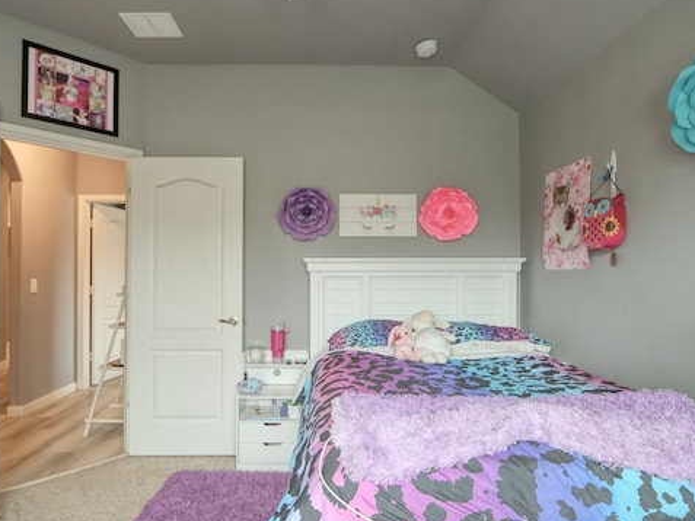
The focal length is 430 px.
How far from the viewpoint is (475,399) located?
1.48 m

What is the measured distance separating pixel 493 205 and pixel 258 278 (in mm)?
1746

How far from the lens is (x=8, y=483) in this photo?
238 centimetres

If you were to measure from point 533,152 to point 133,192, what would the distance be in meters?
2.70

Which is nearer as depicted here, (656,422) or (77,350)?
(656,422)

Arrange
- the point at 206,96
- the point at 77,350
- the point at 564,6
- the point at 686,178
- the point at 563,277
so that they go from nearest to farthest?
the point at 686,178, the point at 564,6, the point at 563,277, the point at 206,96, the point at 77,350

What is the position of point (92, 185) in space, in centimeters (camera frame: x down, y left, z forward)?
(-76, 259, 423)

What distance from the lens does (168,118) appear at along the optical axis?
3002 millimetres

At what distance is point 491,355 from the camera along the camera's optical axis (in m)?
2.38

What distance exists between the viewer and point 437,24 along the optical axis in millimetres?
2547

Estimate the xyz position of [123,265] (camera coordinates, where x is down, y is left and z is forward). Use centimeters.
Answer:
(6, 251, 467)

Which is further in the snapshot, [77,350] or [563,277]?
[77,350]

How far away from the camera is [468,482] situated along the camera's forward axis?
107cm

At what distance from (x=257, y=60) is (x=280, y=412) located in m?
2.36

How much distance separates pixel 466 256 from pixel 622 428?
193 centimetres

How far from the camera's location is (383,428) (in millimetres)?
1194

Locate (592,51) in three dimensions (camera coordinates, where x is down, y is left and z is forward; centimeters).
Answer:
(-104, -122, 222)

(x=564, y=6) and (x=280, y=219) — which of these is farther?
(x=280, y=219)

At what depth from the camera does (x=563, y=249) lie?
2523mm

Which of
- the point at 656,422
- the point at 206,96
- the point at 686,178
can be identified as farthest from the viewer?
the point at 206,96

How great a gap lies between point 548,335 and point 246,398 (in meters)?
1.93

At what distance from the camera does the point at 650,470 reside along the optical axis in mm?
1102

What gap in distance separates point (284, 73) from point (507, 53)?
147 centimetres
